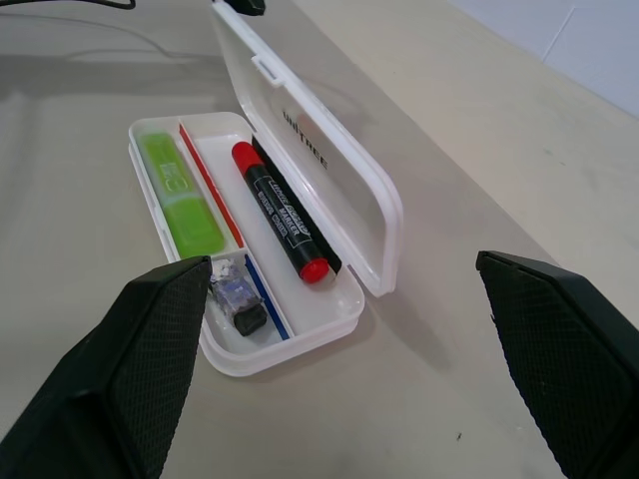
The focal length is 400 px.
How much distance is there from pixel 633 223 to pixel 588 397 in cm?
39.1

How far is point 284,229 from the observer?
0.766 feet

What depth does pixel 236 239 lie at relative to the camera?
0.225m

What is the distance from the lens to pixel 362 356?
0.673 ft

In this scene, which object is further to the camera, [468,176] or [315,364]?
[468,176]

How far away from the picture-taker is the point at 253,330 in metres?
0.196

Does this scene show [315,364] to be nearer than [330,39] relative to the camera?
Yes

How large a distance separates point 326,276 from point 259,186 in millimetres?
75

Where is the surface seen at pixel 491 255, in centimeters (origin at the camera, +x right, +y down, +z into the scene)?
(4.4, 0.4, 9.8)

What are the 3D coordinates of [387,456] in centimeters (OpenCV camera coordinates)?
(3.1, 9.1, 16.3)

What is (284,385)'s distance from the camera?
185 millimetres

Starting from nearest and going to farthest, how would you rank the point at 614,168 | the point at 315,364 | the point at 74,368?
the point at 74,368 → the point at 315,364 → the point at 614,168

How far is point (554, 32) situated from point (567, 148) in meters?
0.302

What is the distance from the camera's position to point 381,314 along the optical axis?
8.95 inches

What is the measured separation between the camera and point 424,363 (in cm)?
20.6

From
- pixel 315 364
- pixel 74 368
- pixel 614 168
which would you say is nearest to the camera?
pixel 74 368

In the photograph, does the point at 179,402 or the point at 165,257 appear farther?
the point at 165,257

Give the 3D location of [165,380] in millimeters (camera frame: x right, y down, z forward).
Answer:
(-27, 26, 71)

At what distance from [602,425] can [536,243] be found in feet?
0.909

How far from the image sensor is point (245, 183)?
273 millimetres

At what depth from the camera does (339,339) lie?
210 mm

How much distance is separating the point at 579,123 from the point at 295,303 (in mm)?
479

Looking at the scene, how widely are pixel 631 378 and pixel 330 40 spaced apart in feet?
1.635
